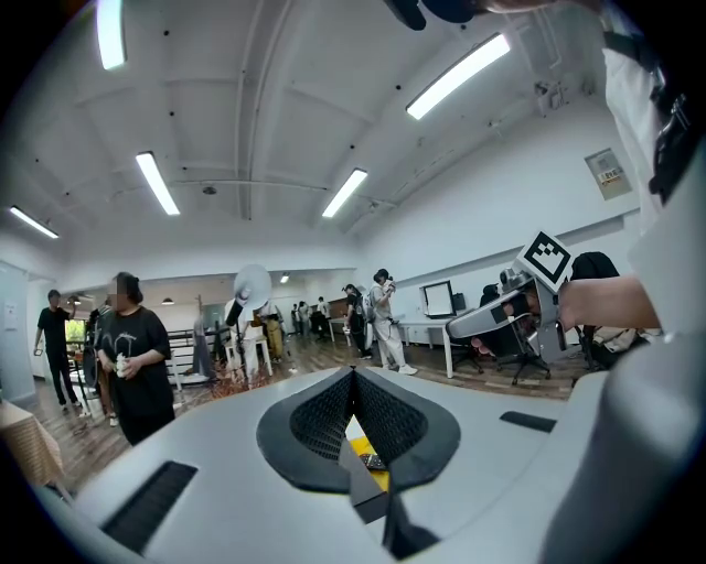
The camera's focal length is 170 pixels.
Does pixel (467, 290) fall at a range of less than 4 m from the camera? Answer yes or no.
Yes
Which one is farther, camera-wise: pixel (316, 162) or pixel (375, 357)? Tell me briefly.
Pixel (375, 357), I'd say.
Which is nearer to us in this shot, pixel (342, 180) or pixel (329, 302)? Answer in a sentence.
It looks like pixel (342, 180) is nearer.
